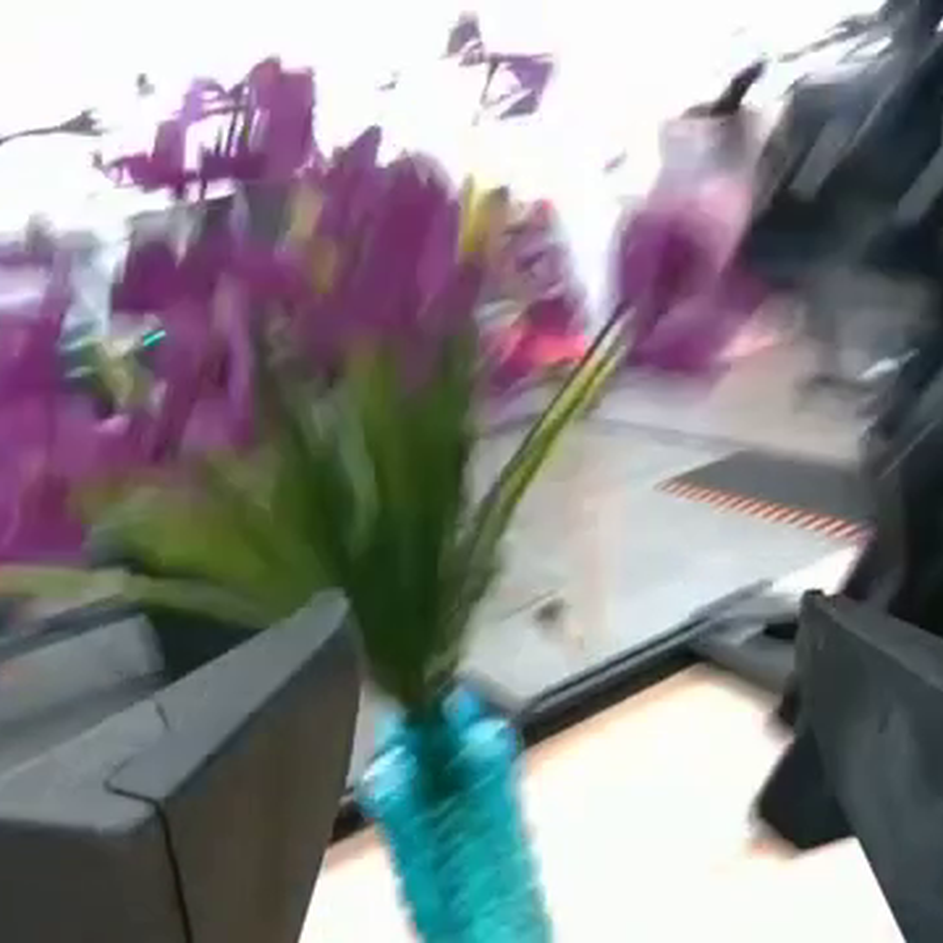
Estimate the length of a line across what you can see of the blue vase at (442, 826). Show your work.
True size ≈ 4.6 cm
Endpoints: (387, 836), (519, 814)
Apparent size = sqrt((519 - 387)^2 + (836 - 814)^2) = 134 px
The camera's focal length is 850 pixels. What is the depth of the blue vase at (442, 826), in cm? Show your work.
Distance = focal length * true size / apparent size = 850 * 4.6 / 134 = 29.2 cm
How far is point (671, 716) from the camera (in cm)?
48.7
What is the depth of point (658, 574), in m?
2.75
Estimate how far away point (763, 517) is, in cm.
298.2
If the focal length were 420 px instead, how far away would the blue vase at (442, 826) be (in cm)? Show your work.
Distance = focal length * true size / apparent size = 420 * 4.6 / 134 = 14.4 cm
